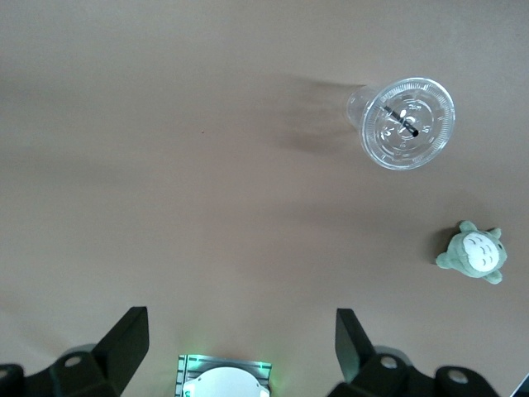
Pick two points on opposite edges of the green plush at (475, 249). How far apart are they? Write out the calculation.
Real size ≈ 8.8 cm
Edges: (451, 242), (505, 259)
Size in pixels = sqrt((505 - 451)^2 + (259 - 242)^2) = 57 px
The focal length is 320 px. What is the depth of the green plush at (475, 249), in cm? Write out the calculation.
Distance = focal length * real size / size in pixels = 320 * 8.8 / 57 = 49.4 cm
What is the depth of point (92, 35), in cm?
41.9
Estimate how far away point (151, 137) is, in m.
0.476
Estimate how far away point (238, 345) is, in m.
0.654
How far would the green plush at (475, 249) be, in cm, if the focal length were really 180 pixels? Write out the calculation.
Distance = focal length * real size / size in pixels = 180 * 8.8 / 57 = 27.8 cm
